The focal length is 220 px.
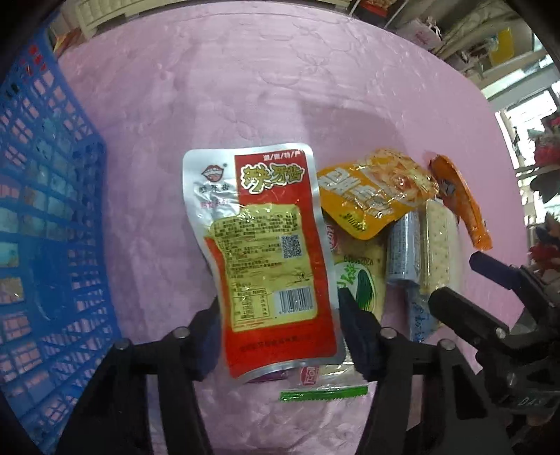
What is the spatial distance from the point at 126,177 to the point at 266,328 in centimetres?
12.1

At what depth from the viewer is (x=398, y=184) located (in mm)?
130

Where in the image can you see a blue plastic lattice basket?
(42,196)

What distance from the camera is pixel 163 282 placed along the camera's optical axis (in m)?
0.103

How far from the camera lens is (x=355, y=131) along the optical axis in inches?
5.43

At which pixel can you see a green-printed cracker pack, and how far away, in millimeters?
[357,280], 125 millimeters

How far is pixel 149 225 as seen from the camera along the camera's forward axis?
104mm

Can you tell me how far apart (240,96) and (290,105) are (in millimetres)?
35

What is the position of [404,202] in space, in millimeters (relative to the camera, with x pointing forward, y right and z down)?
(126, 80, -22)

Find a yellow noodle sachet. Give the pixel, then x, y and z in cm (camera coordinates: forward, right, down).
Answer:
(371, 196), at (12.6, 5.6, -2.4)

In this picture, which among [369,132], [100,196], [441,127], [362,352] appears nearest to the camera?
[362,352]

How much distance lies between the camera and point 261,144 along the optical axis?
0.402 ft

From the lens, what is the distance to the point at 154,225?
105 millimetres

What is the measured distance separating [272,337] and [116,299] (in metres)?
0.096

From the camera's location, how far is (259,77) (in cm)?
12.7

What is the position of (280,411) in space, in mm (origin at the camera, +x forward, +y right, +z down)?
(108, -2, 118)

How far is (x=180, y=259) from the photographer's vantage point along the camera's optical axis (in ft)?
0.350

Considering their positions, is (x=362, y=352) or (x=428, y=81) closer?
(x=362, y=352)

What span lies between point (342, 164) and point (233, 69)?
0.361 ft

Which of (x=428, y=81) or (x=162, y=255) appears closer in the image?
(x=162, y=255)
